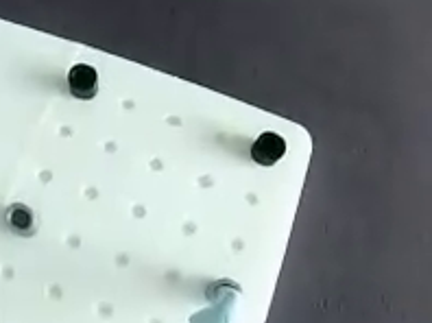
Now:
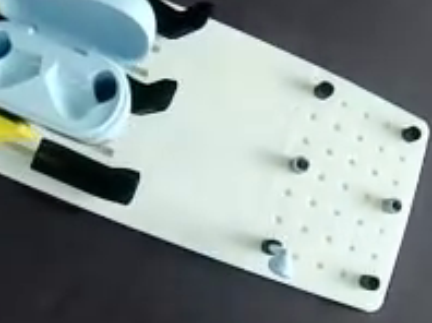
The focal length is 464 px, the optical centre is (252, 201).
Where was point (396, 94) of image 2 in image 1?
[242, 84]
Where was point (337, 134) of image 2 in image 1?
[110, 160]
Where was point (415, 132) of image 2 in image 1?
[275, 144]
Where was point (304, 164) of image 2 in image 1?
[24, 219]
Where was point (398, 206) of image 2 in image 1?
[240, 291]
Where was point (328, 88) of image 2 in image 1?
[88, 77]
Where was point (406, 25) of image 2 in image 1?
out of view
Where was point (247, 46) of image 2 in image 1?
out of view
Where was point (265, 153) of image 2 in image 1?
out of view
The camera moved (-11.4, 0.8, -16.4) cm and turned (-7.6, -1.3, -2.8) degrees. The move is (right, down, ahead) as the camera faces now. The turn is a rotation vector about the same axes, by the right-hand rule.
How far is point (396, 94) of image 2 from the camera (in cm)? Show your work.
Match in image 1: (242, 84)
Lens distortion: too large to triangulate
Estimated depth ≈ 36.1 cm
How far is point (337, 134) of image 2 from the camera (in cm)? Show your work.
Match in image 1: (110, 160)
Lens distortion: too large to triangulate
Estimated depth ≈ 33.6 cm
